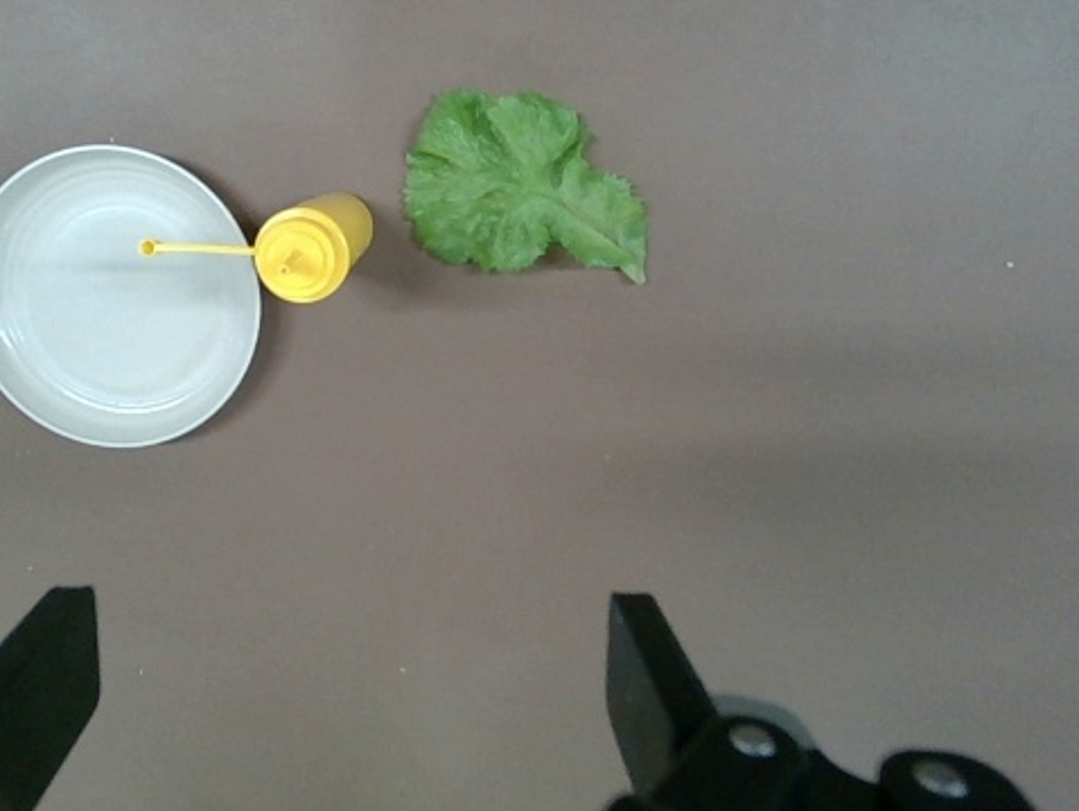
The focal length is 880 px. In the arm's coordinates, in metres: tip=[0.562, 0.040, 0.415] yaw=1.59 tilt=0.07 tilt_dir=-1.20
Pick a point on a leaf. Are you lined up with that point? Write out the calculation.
Leaf: at (499, 188)
Where the gripper would land: (437, 297)
Offset right in the picture ≈ 0.040 m
Offset up in the picture ≈ 0.071 m
Picture right, in the arm's axes = (cos(yaw), sin(yaw)) = (cos(1.59), sin(1.59)) = (-0.019, 1.000)
Picture up, in the arm's axes = (-sin(yaw), cos(yaw)) = (-1.000, -0.019)
Move = offset right · picture right + offset up · picture up = 0.040 · (-0.019, 1.000) + 0.071 · (-1.000, -0.019) = (-0.072, 0.039) m
Target = tip + move = (0.562, 0.040) + (-0.072, 0.039) = (0.490, 0.079) m
Distance to move = √((-0.072)² + 0.039²) = 0.082 m
Lined up (within 0.02 m)? 0.082 ≥ 0.02, so no
